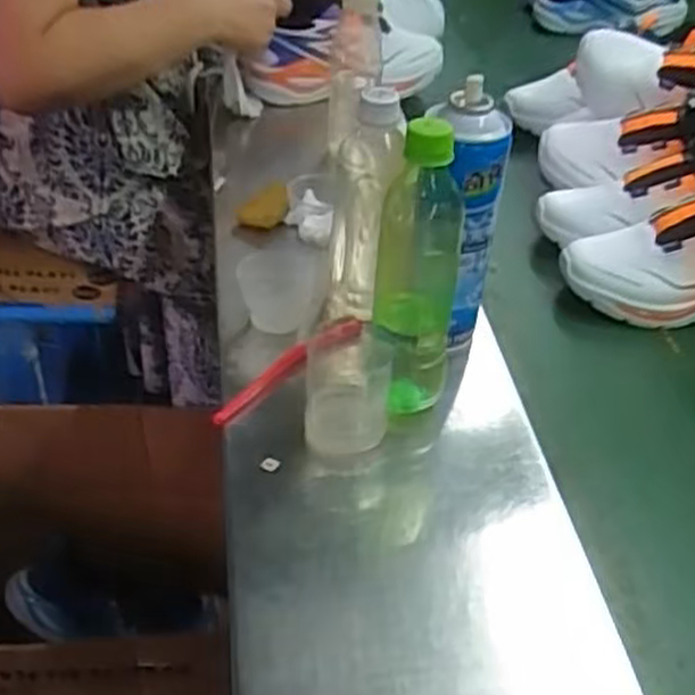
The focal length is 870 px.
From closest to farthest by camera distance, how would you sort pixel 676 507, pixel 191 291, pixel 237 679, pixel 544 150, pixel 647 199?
pixel 237 679
pixel 676 507
pixel 647 199
pixel 544 150
pixel 191 291

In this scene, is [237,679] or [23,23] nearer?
[237,679]

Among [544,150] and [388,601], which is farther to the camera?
[544,150]

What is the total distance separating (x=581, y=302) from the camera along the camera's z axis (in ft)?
2.751

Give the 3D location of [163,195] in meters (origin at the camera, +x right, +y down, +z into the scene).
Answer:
(-0.221, -0.177, 1.099)

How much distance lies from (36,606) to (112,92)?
2.165ft

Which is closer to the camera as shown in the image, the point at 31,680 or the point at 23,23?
the point at 31,680

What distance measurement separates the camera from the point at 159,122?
3.527ft

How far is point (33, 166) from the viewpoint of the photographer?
1.060m

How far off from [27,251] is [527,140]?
0.638 m

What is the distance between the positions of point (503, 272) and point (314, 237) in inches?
7.49

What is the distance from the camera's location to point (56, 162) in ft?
3.476

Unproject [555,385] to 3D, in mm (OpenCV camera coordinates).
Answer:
(181, 34, 754)

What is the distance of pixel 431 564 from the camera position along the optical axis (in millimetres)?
554

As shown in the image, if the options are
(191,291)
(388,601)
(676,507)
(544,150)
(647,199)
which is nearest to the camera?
(388,601)

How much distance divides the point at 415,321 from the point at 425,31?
2.277ft

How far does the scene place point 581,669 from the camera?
0.491 metres

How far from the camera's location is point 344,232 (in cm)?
73.9

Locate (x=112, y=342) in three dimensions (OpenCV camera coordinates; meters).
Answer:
(-0.431, -0.002, 1.626)

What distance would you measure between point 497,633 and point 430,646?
0.043 metres

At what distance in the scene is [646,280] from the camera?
32.24 inches

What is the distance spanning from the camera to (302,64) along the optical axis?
1.104 m

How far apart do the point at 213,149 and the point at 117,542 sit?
1.690ft
